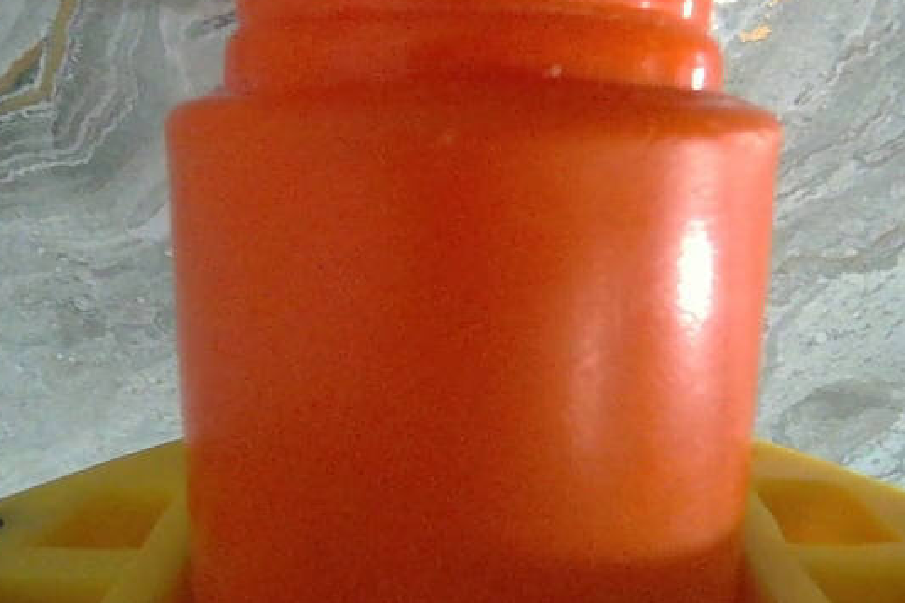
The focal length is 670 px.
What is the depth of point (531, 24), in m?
0.06
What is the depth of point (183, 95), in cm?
10.9
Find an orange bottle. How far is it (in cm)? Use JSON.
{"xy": [471, 183], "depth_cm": 5.2}
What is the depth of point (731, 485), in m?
0.06
